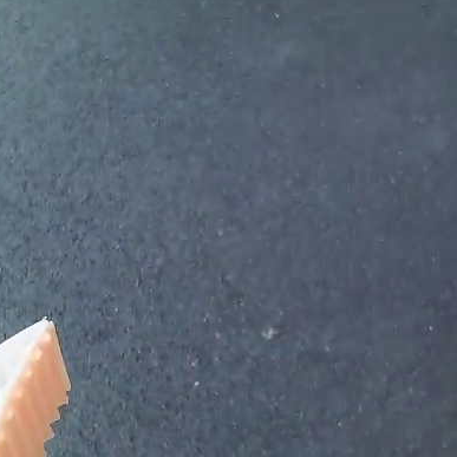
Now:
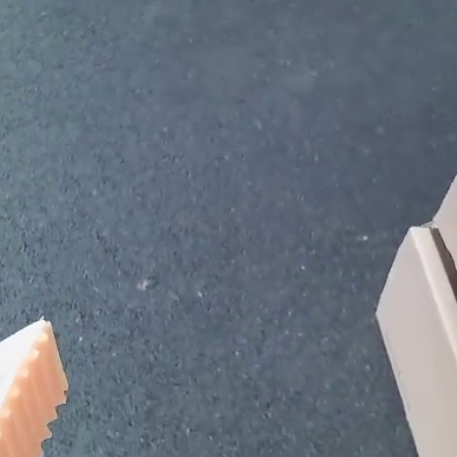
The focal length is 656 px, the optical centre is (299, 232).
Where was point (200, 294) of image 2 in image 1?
[327, 347]
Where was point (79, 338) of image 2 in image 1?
[195, 382]
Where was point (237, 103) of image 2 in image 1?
[372, 156]
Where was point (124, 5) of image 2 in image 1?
[253, 40]
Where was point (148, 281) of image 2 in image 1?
[273, 330]
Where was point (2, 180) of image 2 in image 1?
[116, 208]
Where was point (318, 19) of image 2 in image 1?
[450, 79]
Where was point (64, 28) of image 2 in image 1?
[188, 57]
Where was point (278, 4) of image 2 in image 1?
[411, 58]
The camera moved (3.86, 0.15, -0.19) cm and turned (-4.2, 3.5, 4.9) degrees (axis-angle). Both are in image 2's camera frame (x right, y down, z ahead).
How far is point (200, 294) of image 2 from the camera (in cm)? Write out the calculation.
Match in image 1: (327, 347)
Lens distortion: small
With the camera's turn undone = (327, 347) rotated by (4.2, -3.5, -4.9) degrees = (294, 297)
Disparity in x = 294 - 200 = 94 px
Pixels from centre = 294 - 299 = -5 px
Depth = (focal length * move right - pixels from centre * move ahead) / disparity = (656 * 3.86 - (-5) * (-0.19)) / 94 = (2532.16 - 0.95) / 94 = 2531.21 / 94 = 26.9 cm
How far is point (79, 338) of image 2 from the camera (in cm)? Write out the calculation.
Match in image 1: (195, 382)
Lens distortion: too large to triangulate
Estimated depth ~ 25.3 cm
